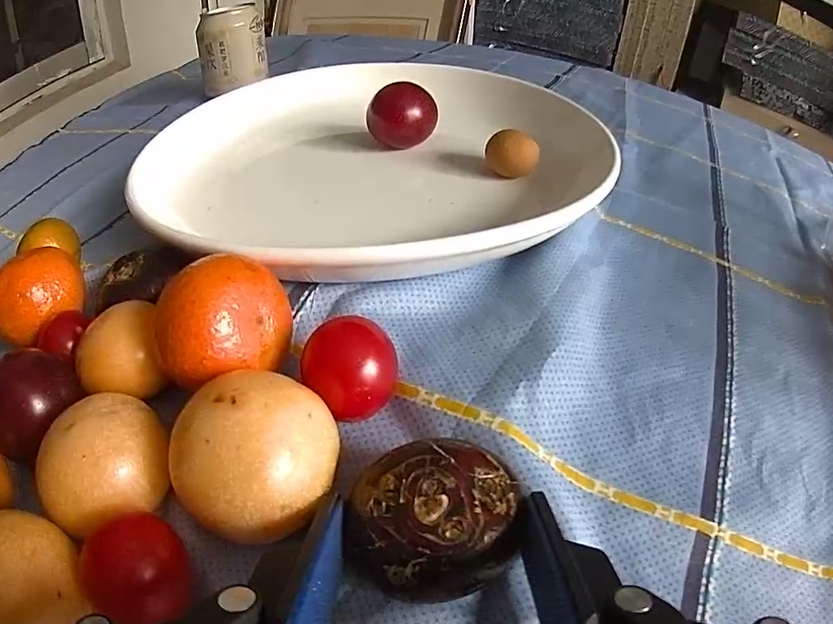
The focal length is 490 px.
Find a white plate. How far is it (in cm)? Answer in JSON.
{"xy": [272, 172], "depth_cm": 25.4}
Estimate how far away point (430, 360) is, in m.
0.170
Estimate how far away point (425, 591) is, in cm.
10.8
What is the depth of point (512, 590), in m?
0.118
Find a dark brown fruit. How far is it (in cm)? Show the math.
Location: (433, 509)
Opposite edges: (348, 512), (509, 527)
Span in pixels = √((509 − 348)² + (527 − 512)²) = 162 px
True span ≈ 3.8 cm
Depth = focal length × true span ÷ span in pixels = 490 × 3.8 ÷ 162 = 11.5 cm
